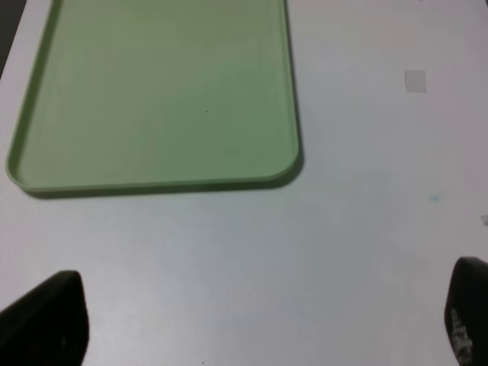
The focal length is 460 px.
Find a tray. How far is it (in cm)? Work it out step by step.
Location: (151, 93)
Opposite edges: (25, 96), (293, 96)
Size in pixels = 293 - 25 = 268 px
True size: about 27.5 cm
Depth = focal length * true size / size in pixels = 460 * 27.5 / 268 = 47.2 cm
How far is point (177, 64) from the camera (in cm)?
49.8
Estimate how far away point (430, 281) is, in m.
0.355
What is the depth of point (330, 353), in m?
0.327
